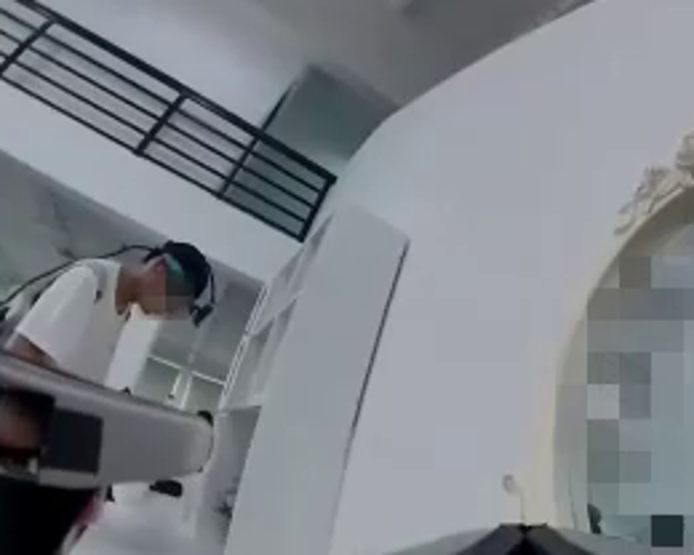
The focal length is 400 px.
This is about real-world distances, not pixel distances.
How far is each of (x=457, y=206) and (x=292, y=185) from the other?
2.950m

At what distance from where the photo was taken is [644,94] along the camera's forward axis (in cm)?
55.8

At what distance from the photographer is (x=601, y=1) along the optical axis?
97.6 cm

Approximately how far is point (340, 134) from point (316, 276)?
3711 millimetres

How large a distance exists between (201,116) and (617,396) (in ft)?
13.389

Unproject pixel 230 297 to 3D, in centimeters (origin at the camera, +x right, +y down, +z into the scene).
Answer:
(-102.5, 16.5, 379.2)

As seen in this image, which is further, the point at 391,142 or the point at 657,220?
the point at 391,142

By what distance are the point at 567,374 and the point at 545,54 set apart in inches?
44.46

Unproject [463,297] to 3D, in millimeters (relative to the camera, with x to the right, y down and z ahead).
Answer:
(236, 39, 818)

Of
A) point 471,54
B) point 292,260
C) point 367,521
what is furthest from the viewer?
point 471,54

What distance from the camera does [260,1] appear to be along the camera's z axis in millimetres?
4196

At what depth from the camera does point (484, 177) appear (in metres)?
1.015

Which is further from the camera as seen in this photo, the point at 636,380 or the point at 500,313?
the point at 500,313

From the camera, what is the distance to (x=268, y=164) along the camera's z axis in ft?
12.427

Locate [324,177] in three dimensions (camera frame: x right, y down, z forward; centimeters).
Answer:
(-22.9, -91.7, 390.1)

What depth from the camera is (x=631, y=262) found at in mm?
428

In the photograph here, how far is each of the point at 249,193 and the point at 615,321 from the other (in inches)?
139.26

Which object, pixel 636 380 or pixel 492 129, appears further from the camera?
pixel 492 129

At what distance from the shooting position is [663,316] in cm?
37.1

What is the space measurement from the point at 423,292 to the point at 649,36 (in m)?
0.815

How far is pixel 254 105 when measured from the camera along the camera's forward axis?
4.150m

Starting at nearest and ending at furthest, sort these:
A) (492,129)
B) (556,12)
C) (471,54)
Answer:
(492,129) → (556,12) → (471,54)

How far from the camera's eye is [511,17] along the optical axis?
13.089 feet
